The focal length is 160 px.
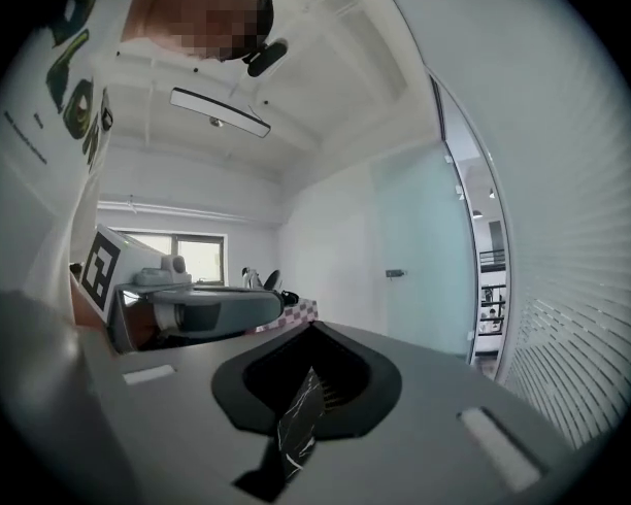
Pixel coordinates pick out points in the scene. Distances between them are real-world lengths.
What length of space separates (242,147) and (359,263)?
287.6cm

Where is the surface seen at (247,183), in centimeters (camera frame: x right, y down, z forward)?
(-136.3, -137.5, 281.4)

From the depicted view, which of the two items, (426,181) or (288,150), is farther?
(288,150)

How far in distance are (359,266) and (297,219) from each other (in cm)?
151.3

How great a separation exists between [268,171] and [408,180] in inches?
114.64

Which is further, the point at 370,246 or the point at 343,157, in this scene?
the point at 343,157

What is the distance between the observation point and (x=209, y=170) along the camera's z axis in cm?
229.4

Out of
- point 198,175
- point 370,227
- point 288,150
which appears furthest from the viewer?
point 288,150

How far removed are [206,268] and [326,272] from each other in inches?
90.16

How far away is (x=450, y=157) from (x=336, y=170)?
1.598 m

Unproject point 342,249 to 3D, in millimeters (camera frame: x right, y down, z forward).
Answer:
(381, -35, 2139)

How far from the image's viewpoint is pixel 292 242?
292.2 cm

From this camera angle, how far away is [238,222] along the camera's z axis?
2883 mm

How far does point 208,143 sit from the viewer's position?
2.088 metres

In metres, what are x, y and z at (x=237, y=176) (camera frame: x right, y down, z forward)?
(-1.539, -1.487, 2.676)

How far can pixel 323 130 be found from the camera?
2410 mm

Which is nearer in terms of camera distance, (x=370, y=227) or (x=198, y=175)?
(x=370, y=227)

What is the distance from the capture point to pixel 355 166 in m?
2.019

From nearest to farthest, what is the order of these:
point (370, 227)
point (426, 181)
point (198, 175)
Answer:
point (426, 181) < point (370, 227) < point (198, 175)

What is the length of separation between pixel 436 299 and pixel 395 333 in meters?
0.612

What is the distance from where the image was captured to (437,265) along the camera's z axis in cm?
133.3

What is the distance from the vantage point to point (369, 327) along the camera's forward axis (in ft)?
5.932

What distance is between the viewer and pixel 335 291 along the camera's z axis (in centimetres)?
220.3
